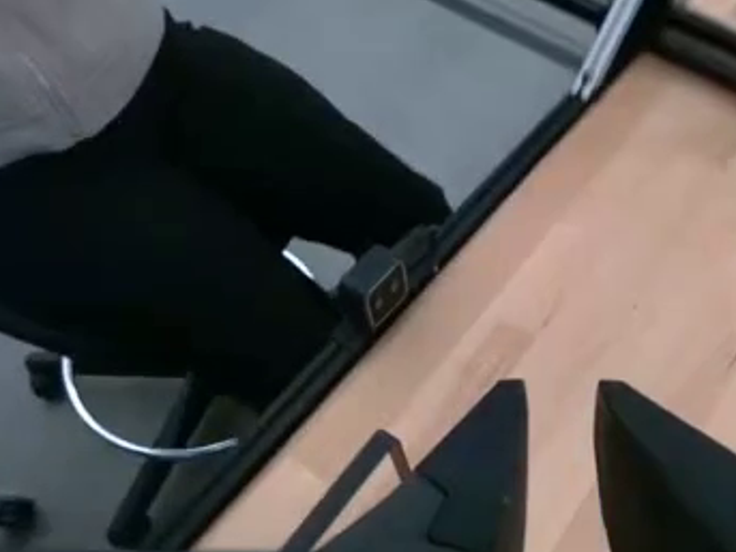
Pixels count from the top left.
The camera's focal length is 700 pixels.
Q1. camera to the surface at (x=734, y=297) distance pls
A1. ~53.4 centimetres.

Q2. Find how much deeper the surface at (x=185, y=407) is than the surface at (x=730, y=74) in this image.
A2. ~69.2 centimetres.

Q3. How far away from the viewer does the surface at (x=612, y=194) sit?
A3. ~60.6 centimetres.

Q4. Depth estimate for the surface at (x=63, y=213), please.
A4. ~75.8 centimetres.

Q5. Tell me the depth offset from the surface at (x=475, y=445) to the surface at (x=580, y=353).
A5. ~44.2 centimetres.

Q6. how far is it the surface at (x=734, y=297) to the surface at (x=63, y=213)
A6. ~64.5 centimetres.

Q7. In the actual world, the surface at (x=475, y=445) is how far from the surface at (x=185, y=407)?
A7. ~134.4 centimetres.

